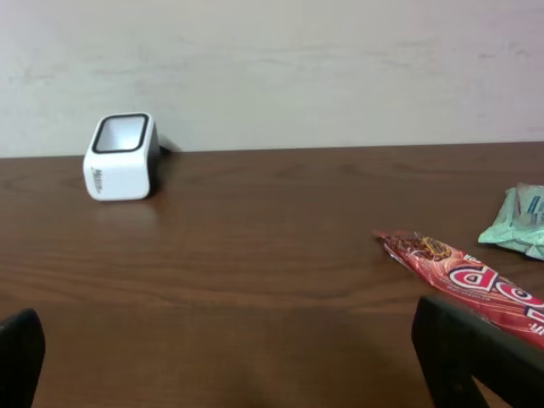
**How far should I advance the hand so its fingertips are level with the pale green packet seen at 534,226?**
22.5 cm

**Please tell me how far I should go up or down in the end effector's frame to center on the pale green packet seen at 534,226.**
down 8.7 cm

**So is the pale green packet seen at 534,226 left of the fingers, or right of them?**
right

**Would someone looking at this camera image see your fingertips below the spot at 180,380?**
no

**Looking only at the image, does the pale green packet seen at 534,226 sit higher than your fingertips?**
yes

